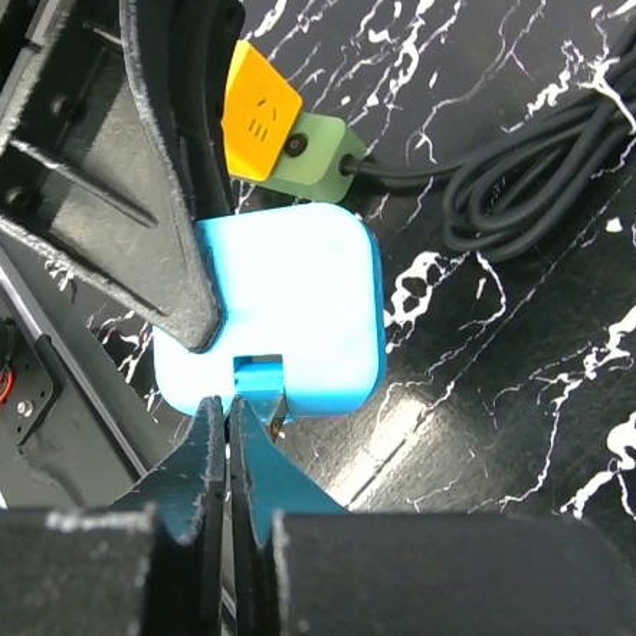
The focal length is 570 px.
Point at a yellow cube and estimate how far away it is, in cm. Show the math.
Location: (262, 101)
Edges: (250, 180), (270, 62)
Size in the image = √((270 - 250)² + (180 - 62)²) = 120 px
Actual size ≈ 6.9 cm
Distance from the camera = focal length × actual size / size in the image = 570 × 6.9 / 120 = 32.8 cm
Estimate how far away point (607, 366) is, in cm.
25.2
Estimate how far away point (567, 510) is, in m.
0.248
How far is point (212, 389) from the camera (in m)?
0.158
